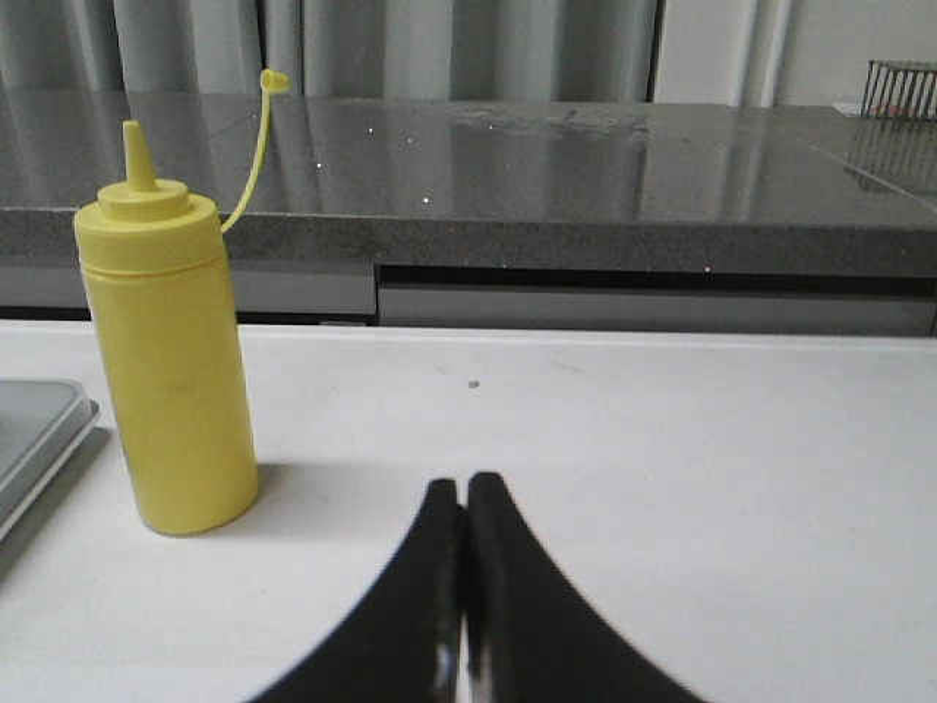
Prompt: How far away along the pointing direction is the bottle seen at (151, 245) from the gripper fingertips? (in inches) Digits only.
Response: 8.1

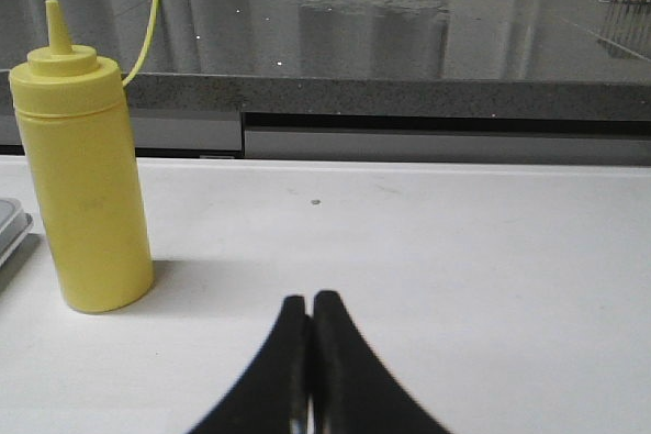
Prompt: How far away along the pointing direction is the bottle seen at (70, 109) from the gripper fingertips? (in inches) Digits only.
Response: 8.1

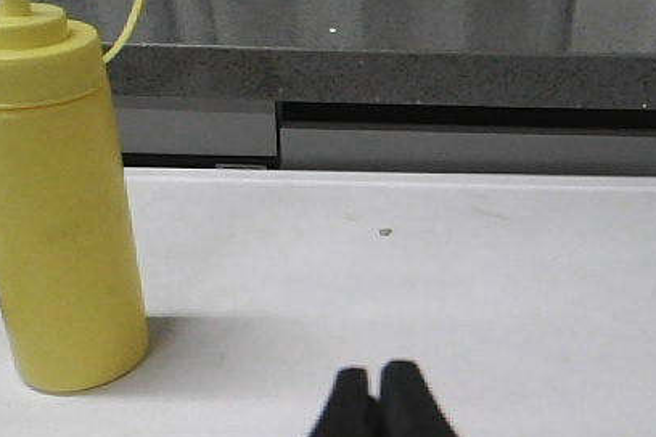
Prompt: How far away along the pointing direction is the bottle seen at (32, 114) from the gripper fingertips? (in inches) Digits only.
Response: 8.1

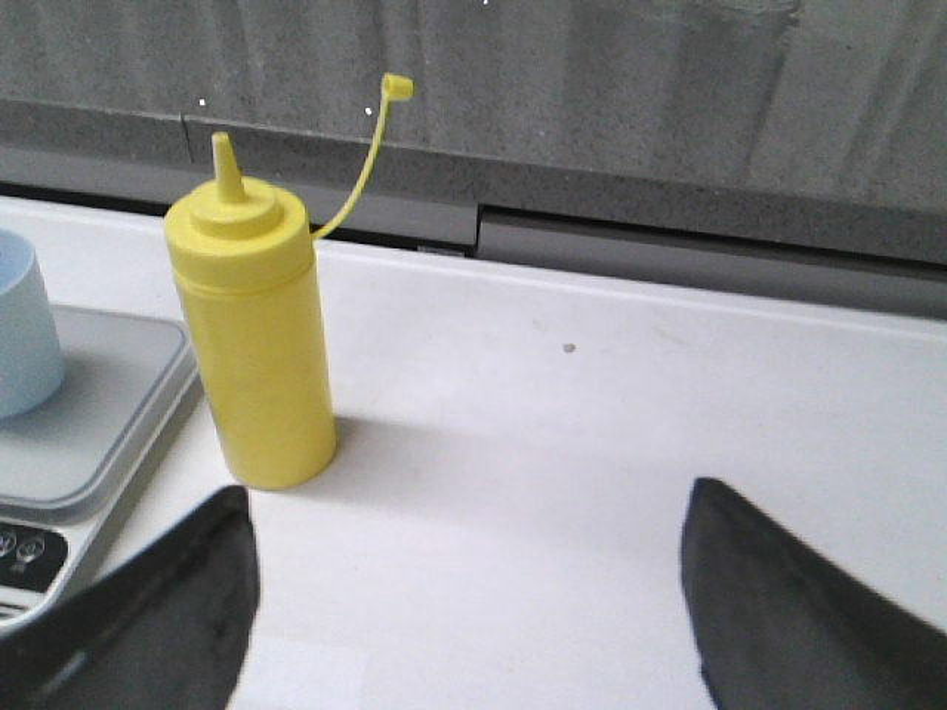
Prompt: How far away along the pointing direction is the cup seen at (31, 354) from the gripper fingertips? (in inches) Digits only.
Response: 9.7

